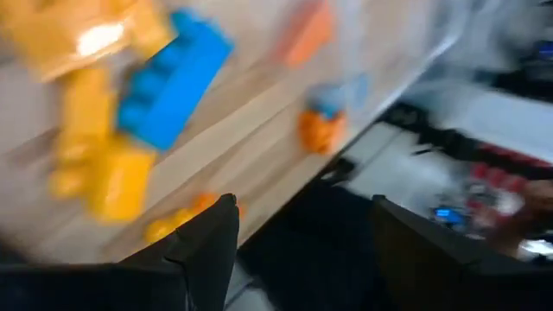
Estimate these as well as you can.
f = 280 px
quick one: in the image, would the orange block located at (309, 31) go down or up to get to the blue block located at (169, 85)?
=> down
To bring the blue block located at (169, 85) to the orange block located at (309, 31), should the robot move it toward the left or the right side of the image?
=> right
